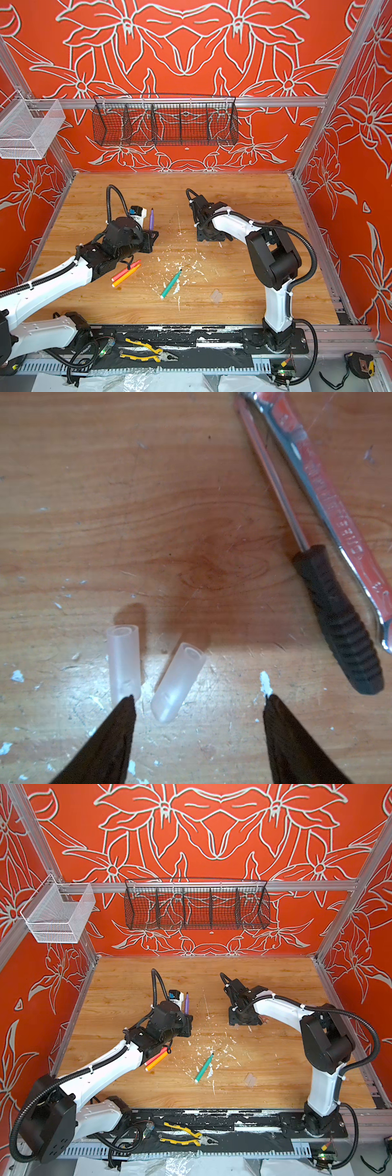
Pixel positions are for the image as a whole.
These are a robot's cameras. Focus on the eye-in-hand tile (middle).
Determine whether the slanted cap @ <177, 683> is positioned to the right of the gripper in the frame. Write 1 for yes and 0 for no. 0
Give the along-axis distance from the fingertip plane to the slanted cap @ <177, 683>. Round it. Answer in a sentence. The approach depth from the fingertips to the slanted cap @ <177, 683> is about 0.02 m.
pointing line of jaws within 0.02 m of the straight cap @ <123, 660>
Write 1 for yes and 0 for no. 0
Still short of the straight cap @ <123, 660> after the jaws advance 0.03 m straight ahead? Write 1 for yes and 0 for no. 0
